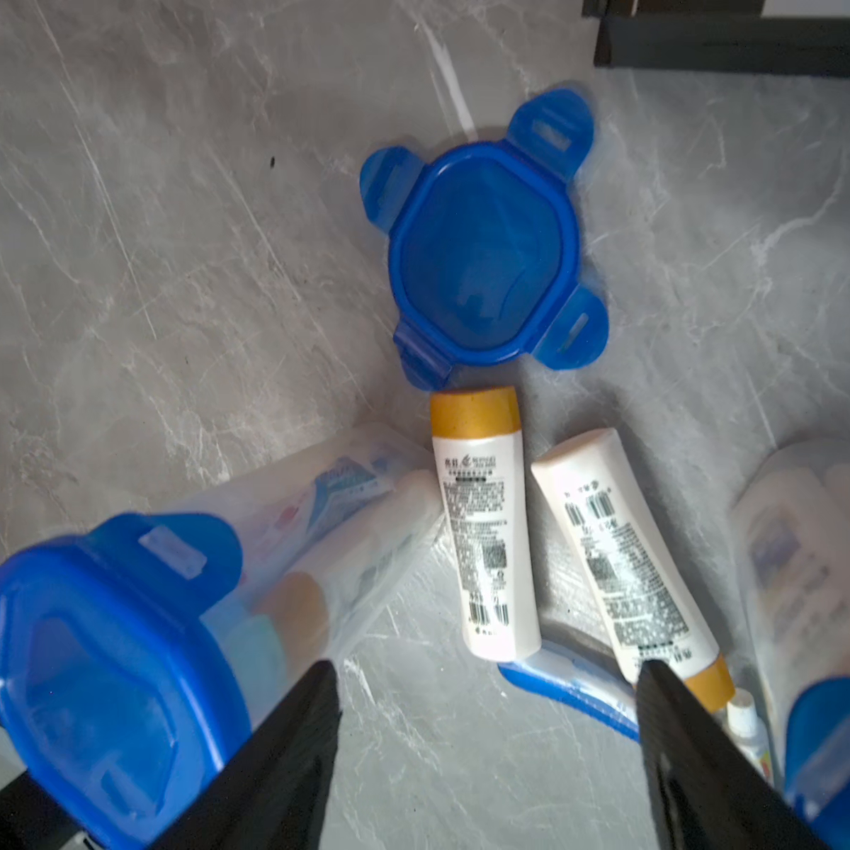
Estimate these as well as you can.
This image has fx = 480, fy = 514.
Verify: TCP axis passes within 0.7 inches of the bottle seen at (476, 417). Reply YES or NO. YES.
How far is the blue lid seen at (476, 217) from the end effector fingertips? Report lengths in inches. 6.5 inches.
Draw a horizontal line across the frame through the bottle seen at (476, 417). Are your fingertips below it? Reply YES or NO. YES.
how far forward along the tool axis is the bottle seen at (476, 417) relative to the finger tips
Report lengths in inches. 4.7 inches.
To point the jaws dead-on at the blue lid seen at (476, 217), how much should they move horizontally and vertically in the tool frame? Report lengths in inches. Left 0.3 inches, then up 2.7 inches.
